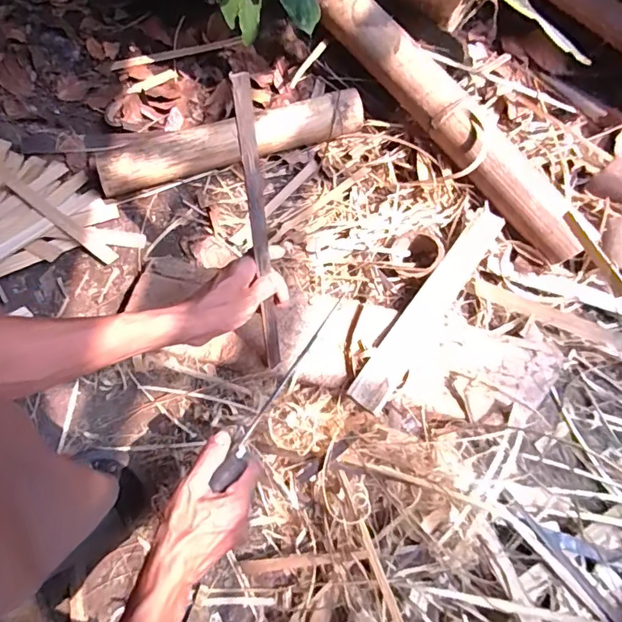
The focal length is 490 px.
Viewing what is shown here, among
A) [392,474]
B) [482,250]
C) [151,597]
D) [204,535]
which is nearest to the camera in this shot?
[151,597]

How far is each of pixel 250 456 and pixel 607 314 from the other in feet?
1.75

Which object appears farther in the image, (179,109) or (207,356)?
(179,109)

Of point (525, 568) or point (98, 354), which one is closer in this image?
point (98, 354)

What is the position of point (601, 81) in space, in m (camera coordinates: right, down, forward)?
(0.503, -0.406, 0.883)

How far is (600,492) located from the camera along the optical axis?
646mm

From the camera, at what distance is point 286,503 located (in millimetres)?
619

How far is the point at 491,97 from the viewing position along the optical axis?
2.913ft

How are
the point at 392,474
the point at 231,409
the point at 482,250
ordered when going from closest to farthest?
the point at 392,474
the point at 231,409
the point at 482,250

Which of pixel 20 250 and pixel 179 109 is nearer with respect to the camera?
pixel 20 250

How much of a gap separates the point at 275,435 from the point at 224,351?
4.80 inches

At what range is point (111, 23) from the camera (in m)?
0.96

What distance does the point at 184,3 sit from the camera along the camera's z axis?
1003 mm

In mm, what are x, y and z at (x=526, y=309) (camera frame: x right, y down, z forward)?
(285, -7, 705)

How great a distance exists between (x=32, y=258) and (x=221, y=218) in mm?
291

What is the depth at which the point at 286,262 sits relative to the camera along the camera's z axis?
0.72 m

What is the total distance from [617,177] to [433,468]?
51.7 centimetres

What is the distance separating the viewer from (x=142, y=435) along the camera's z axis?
0.64 meters

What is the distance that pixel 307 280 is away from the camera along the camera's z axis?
0.72 metres

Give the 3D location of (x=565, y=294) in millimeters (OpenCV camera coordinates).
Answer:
(353, -28, 739)

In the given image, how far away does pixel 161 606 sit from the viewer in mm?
415

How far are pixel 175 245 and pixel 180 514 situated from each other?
1.332 ft

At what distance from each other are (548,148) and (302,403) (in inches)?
23.60
